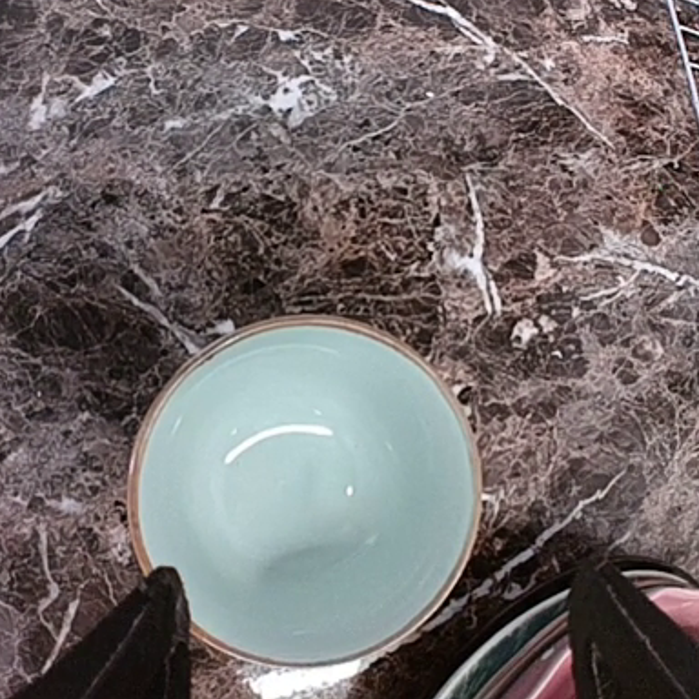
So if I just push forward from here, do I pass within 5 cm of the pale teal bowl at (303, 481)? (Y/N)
N
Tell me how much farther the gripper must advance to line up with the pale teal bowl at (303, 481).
approximately 11.0 cm
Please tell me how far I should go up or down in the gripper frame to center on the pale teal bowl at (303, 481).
down by 7.8 cm
